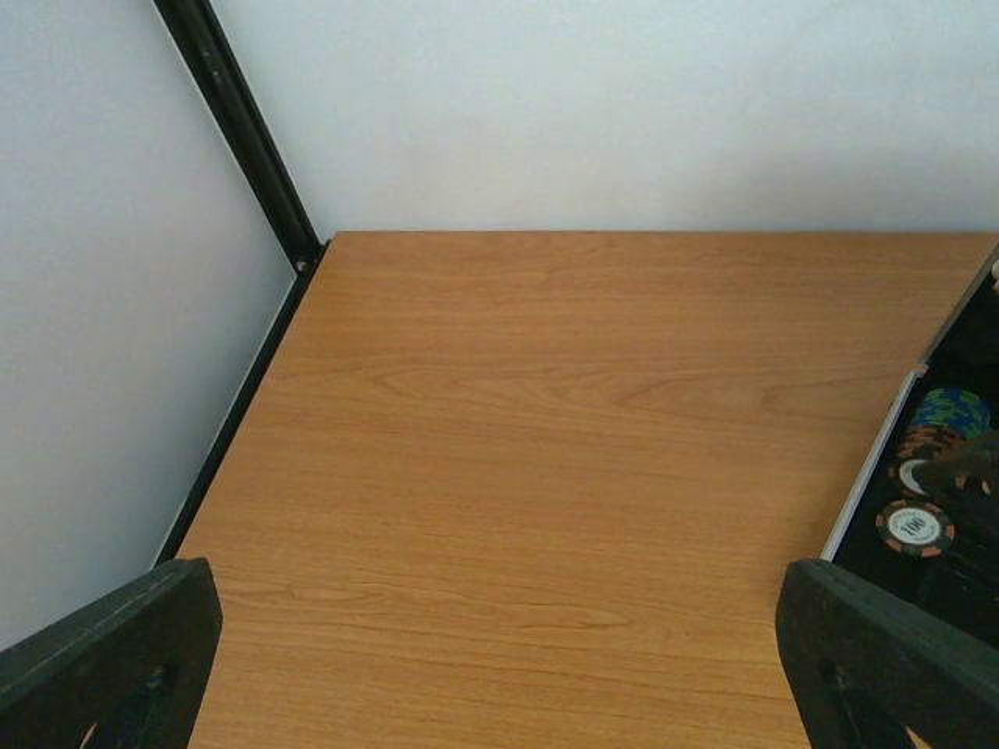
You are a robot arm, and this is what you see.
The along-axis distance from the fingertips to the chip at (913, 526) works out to 8.9 inches.
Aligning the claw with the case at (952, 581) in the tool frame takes 10.4 inches to the right and 7.2 inches down.
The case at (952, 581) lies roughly 14.8 inches from the fingertips.
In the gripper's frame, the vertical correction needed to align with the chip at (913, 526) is 6.5 inches down.
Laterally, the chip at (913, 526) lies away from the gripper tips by 10.0 inches to the right.
